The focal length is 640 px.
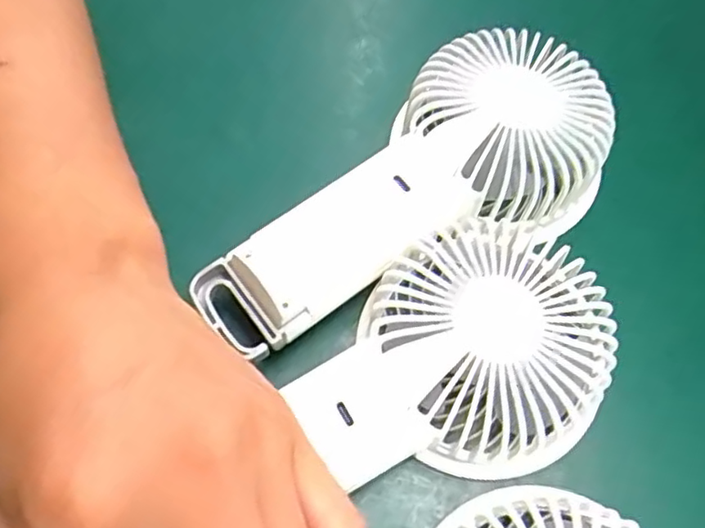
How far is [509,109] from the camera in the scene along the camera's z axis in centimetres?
24.2

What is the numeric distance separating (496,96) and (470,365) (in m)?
0.106

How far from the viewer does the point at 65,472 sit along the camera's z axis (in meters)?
0.131

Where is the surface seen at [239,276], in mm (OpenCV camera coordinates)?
(-40, 4, 226)

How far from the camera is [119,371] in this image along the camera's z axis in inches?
6.17

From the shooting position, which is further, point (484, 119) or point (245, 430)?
point (484, 119)

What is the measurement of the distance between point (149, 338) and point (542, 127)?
0.157 meters

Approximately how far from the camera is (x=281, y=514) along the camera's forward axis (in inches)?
6.08

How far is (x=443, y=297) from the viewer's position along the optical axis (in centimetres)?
20.9

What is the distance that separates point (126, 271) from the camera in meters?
0.192

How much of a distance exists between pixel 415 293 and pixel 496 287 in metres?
0.026

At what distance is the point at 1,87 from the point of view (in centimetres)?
20.6

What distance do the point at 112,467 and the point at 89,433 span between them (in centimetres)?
1.1

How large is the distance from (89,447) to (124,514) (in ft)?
0.053

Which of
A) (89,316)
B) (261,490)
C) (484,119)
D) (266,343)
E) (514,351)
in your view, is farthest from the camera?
(484,119)

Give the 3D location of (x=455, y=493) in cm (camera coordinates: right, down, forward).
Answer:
(3.6, 8.0, 22.4)

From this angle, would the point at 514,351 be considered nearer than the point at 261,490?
No

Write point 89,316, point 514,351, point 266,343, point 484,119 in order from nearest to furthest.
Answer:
point 89,316 → point 514,351 → point 266,343 → point 484,119

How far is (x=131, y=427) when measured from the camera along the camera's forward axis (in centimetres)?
14.4

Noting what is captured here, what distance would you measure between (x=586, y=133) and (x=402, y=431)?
0.126 m

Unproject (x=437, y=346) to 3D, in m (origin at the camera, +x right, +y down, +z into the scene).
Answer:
(0.027, 0.026, 0.204)

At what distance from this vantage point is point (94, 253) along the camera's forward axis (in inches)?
7.50

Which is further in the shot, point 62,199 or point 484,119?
point 484,119
